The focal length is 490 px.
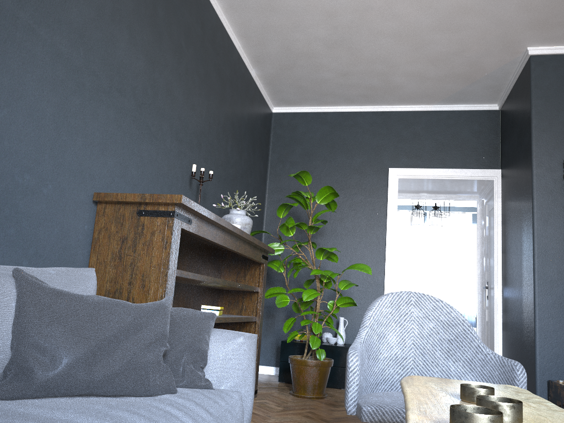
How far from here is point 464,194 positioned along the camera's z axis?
5.96 metres

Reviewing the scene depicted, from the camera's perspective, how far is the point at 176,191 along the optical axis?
325cm

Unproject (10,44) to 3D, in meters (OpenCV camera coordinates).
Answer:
(-1.00, -0.64, 1.80)

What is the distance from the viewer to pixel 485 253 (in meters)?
5.77

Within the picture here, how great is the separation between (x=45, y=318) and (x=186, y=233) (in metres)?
1.92

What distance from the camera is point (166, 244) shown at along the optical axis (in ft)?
7.31

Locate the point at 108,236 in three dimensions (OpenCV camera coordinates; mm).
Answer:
(-817, 81, 2297)

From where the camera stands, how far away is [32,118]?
1928 millimetres

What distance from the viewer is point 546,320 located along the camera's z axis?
146 inches

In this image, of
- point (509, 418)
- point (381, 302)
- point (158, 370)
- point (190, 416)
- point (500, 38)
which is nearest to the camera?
point (509, 418)

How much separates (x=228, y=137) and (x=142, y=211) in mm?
2086

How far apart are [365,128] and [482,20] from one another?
6.16ft

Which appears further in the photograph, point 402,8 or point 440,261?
point 440,261

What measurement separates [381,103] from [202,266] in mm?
2950

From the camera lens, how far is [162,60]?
9.81 feet

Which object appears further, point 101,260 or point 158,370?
point 101,260

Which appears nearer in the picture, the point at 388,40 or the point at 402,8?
the point at 402,8

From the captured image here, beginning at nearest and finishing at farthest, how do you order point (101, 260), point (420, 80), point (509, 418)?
point (509, 418), point (101, 260), point (420, 80)

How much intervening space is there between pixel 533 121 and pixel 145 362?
3.78m

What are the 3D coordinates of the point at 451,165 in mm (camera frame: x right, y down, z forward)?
(1810, -573, 5203)

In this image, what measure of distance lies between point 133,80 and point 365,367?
1.91m

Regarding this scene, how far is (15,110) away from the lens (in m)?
1.84

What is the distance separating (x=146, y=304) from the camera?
1.52 meters
